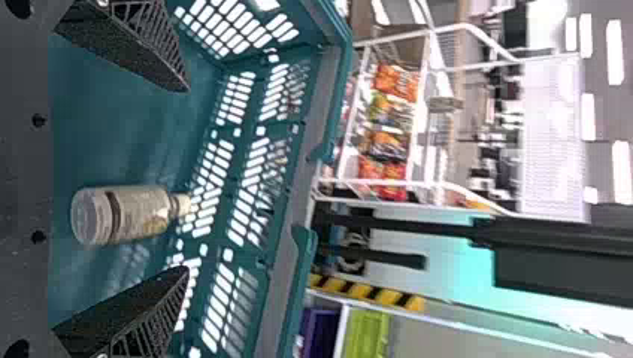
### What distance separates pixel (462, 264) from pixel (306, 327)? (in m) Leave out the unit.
0.98

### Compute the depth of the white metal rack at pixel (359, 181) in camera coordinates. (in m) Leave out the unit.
1.20

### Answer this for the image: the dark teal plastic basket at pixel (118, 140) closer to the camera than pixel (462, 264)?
Yes.

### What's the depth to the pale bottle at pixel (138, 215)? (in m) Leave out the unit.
0.38

